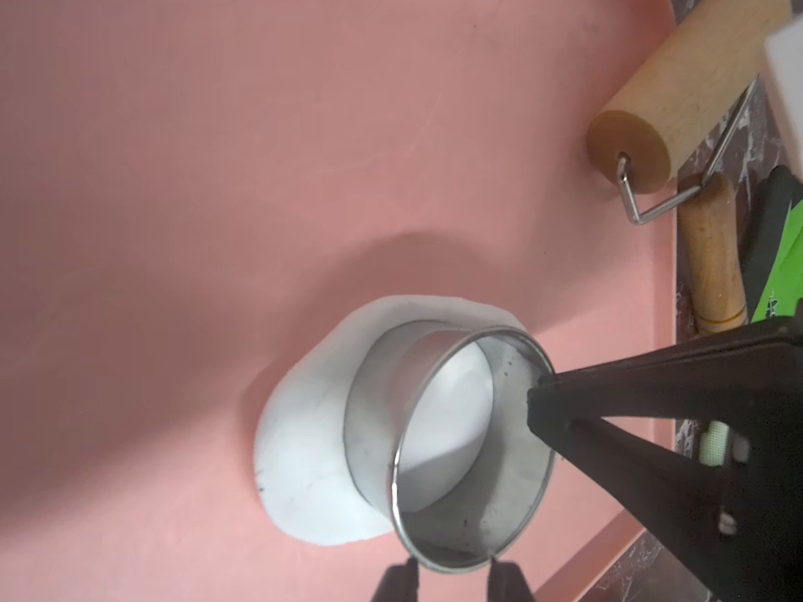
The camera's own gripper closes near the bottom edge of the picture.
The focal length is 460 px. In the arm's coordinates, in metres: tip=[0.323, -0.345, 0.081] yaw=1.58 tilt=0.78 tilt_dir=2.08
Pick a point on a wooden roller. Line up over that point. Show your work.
Wooden roller: pixel (686, 85)
Going straight down, the gripper lands at: (322, 485)
Offset right in the picture ≈ 0.139 m
Offset up in the picture ≈ 0.127 m
Picture right, in the arm's axes = (cos(yaw), sin(yaw)) = (cos(1.58), sin(1.58)) = (-0.009, 1.000)
Picture up, in the arm's axes = (-sin(yaw), cos(yaw)) = (-1.000, -0.009)
Move = offset right × picture right + offset up × picture up = 0.139 × (-0.009, 1.000) + 0.127 × (-1.000, -0.009) = (-0.128, 0.138) m
Goal = tip + move = (0.323, -0.345) + (-0.128, 0.138) = (0.195, -0.207) m
Length of the move = √((-0.128)² + 0.138²) = 0.188 m
Lined up before moving (within 0.02 m)? 0.188 ≥ 0.02, so no
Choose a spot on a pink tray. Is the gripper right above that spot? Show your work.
Pink tray: pixel (153, 136)
Going straight down, the gripper lands at: (322, 485)
Offset right in the picture ≈ -0.036 m
Offset up in the picture ≈ 0.089 m
Picture right, in the arm's axes = (cos(yaw), sin(yaw)) = (cos(1.58), sin(1.58)) = (-0.009, 1.000)
Picture up, in the arm's axes = (-sin(yaw), cos(yaw)) = (-1.000, -0.009)
Move = offset right × picture right + offset up × picture up = -0.036 × (-0.009, 1.000) + 0.089 × (-1.000, -0.009) = (-0.089, -0.037) m
Goal = tip + move = (0.323, -0.345) + (-0.089, -0.037) = (0.234, -0.382) m
Length of the move = √((-0.089)² + (-0.037)²) = 0.096 m
Lined up (within 0.02 m)? 0.096 ≥ 0.02, so no
